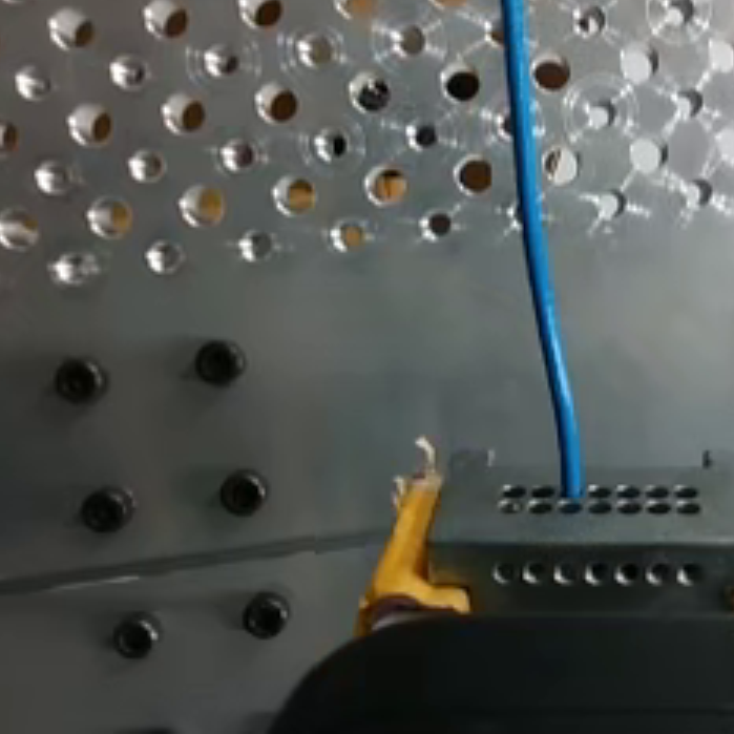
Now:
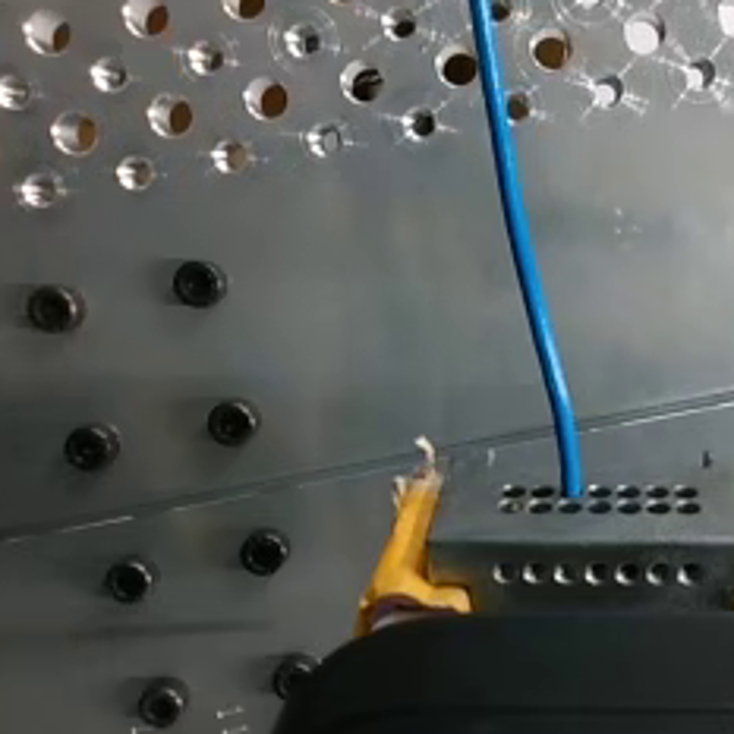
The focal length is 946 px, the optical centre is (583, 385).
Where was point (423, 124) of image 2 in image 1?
[440, 225]
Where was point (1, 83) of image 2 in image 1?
[43, 169]
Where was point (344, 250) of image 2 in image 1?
[358, 337]
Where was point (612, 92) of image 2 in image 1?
[616, 204]
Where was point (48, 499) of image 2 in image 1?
[63, 558]
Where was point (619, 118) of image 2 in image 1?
[621, 227]
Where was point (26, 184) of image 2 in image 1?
[61, 262]
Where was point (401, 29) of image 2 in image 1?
[424, 139]
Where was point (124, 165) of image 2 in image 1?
[154, 249]
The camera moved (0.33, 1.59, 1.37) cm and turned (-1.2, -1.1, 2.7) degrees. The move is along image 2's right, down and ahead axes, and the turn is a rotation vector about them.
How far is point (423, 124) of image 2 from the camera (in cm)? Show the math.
In image 1: (440, 225)
Lens distortion: small
Corrected for the turn = (440, 225) rotated by (1.2, 1.1, -2.7) degrees = (450, 212)
Shift in y = 212 - 124 = 88 px
Pixels from centre = 212 - 385 = -173 px
Depth = (focal length * move down - pixels from centre * move ahead) / shift = (946 * 1.59 - (-173) * 1.37) / 88 = (1504.14 - (-237.01)) / 88 = 1741.15 / 88 = 19.8 cm
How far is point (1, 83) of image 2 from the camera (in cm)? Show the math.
In image 1: (43, 169)
Lens distortion: small
Corrected for the turn = (43, 169) rotated by (1.2, 1.1, -2.7) degrees = (54, 176)
Shift in y = 176 - 83 = 93 px
Pixels from centre = 176 - 385 = -209 px
Depth = (focal length * move down - pixels from centre * move ahead) / shift = (946 * 1.59 - (-209) * 1.37) / 93 = (1504.14 - (-286.33)) / 93 = 1790.47 / 93 = 19.3 cm
